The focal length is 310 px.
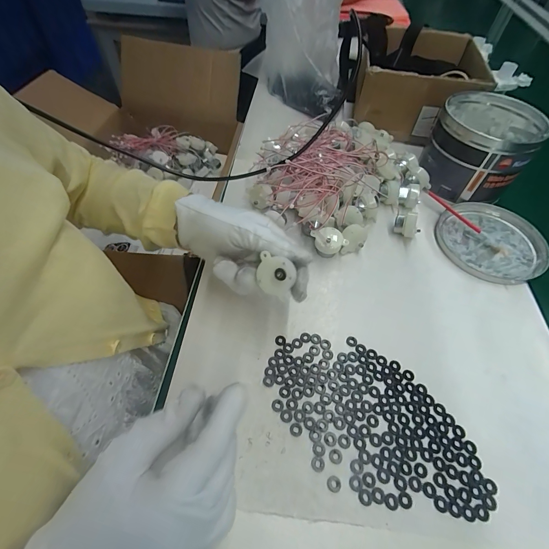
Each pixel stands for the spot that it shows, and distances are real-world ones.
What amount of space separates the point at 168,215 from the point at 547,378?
0.399m

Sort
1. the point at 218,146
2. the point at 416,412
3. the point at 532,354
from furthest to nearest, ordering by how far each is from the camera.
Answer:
the point at 218,146 > the point at 532,354 > the point at 416,412

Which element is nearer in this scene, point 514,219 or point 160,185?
point 160,185

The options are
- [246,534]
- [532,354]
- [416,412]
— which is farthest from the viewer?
[532,354]

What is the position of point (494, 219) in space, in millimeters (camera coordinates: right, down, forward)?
(301, -76, 419)

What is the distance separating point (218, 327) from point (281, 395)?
0.297 ft

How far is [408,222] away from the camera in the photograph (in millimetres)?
384

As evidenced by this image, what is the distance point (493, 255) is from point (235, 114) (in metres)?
0.578

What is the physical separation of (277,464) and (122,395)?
148 millimetres

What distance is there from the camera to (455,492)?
239 mm

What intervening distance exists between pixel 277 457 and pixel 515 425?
0.689ft

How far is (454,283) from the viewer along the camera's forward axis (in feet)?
1.169

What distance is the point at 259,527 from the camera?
0.221 meters

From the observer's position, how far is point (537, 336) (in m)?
0.314

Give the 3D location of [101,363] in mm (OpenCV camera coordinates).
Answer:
(-138, 71, 244)

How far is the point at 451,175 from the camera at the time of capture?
16.29 inches

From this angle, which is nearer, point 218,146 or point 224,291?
point 224,291

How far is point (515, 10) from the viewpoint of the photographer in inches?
42.66

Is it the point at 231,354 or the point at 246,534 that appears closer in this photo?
the point at 246,534

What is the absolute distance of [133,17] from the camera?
50.18 inches

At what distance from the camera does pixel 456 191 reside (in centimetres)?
42.2

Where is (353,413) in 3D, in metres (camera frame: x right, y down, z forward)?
(0.069, 0.123, 0.270)

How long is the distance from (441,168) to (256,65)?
43.1cm
